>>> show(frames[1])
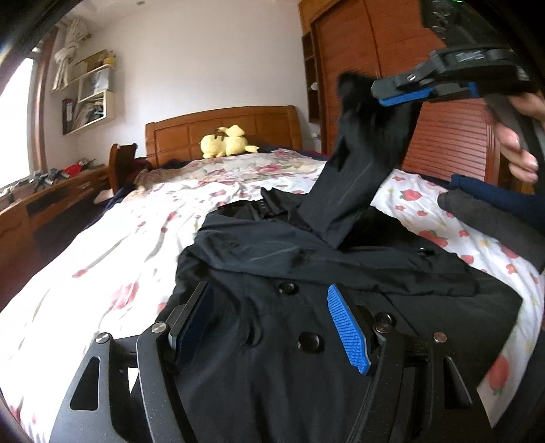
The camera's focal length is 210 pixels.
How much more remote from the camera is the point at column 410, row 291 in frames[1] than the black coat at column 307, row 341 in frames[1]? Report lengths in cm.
3.6 centimetres.
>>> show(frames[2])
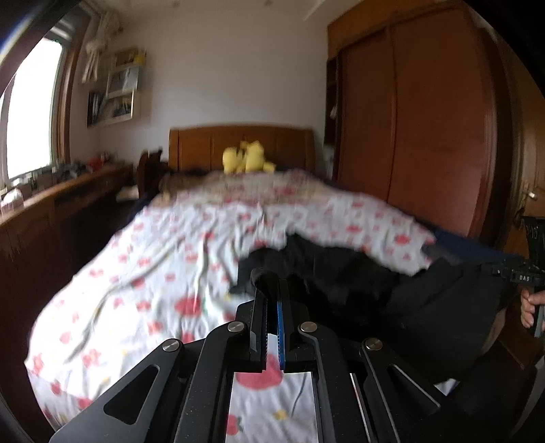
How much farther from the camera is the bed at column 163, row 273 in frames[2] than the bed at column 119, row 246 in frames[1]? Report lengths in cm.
16.0 centimetres.
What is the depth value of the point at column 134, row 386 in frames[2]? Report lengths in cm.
4.3 centimetres.
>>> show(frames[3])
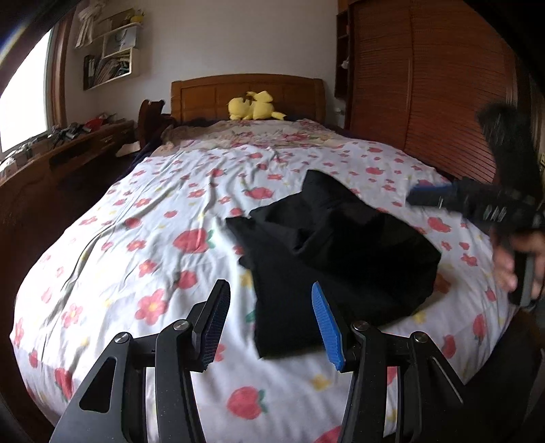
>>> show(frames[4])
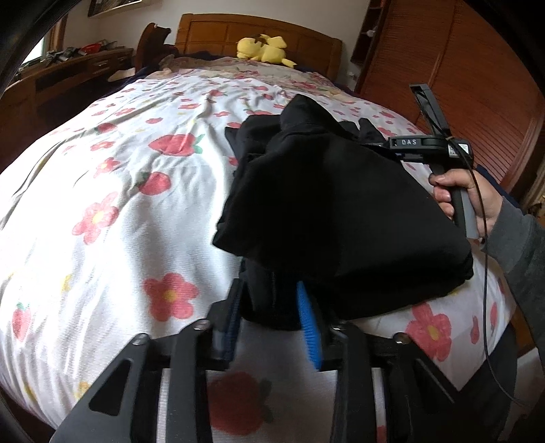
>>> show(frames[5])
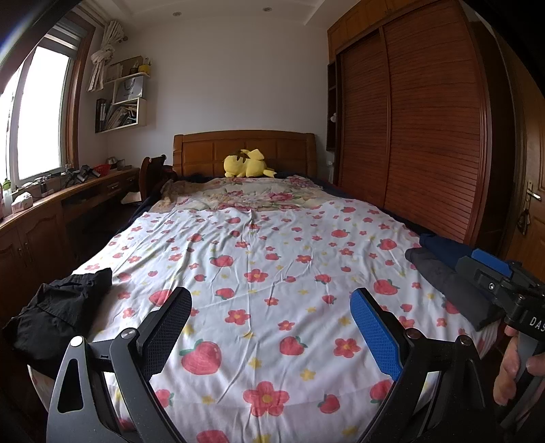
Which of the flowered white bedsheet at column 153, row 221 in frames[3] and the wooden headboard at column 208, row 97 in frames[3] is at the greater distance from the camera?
The wooden headboard.
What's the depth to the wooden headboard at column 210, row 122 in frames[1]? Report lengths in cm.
162.1 centimetres.
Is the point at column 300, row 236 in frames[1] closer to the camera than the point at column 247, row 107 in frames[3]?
Yes.
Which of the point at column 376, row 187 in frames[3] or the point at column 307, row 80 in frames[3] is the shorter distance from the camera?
The point at column 376, row 187 in frames[3].
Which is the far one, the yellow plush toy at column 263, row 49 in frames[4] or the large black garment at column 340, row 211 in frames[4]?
The yellow plush toy.
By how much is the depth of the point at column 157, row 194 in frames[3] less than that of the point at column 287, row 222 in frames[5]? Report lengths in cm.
10.8 centimetres.
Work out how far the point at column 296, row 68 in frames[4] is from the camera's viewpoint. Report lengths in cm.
141.0 centimetres.
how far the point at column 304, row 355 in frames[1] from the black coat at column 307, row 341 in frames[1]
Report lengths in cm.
1.5 centimetres.
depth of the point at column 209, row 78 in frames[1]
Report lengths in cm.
150.5 centimetres.
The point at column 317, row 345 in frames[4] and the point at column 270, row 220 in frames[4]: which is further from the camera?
The point at column 270, row 220 in frames[4].
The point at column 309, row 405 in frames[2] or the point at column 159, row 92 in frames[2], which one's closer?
The point at column 309, row 405 in frames[2].
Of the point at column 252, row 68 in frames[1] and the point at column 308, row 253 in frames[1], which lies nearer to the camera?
The point at column 308, row 253 in frames[1].
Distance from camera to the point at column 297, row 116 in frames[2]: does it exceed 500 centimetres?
No.
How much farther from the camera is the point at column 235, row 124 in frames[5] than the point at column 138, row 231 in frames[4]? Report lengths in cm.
146.3 centimetres.
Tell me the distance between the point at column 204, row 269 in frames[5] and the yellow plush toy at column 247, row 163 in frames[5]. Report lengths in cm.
115.3 centimetres.
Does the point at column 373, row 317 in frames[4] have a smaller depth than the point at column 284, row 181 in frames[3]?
Yes.
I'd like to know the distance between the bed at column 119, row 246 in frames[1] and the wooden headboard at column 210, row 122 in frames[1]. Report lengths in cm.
158.1 centimetres.
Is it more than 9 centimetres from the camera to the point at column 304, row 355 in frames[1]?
Yes.
